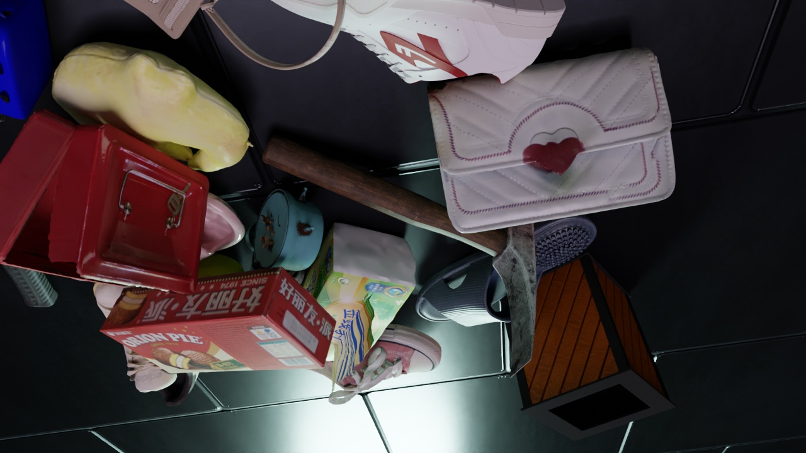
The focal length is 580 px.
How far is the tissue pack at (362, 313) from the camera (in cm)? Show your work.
Opposite edges: (407, 243), (326, 376)
Actual size across the line of sight ≈ 18.9 cm
Size in the image = √((407 − 326)² + (376 − 243)²) = 156 px
Depth = focal length × actual size ÷ size in the image = 580 × 18.9 ÷ 156 = 70.3 cm
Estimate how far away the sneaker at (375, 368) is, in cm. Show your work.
Opposite edges: (329, 396), (442, 353)
Actual size across the line of sight ≈ 17.6 cm
Size in the image = √((442 − 329)² + (396 − 353)²) = 121 px
Depth = focal length × actual size ÷ size in the image = 580 × 17.6 ÷ 121 = 84.4 cm
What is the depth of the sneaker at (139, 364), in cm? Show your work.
Opposite edges: (93, 287), (185, 397)
Actual size across the line of sight ≈ 18.8 cm
Size in the image = √((185 − 93)² + (397 − 287)²) = 143 px
Depth = focal length × actual size ÷ size in the image = 580 × 18.8 ÷ 143 = 76.3 cm
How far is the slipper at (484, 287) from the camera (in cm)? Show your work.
Opposite edges: (418, 314), (597, 231)
Actual size across the line of sight ≈ 24.8 cm
Size in the image = √((597 − 418)² + (314 − 231)²) = 197 px
Depth = focal length × actual size ÷ size in the image = 580 × 24.8 ÷ 197 = 73.0 cm
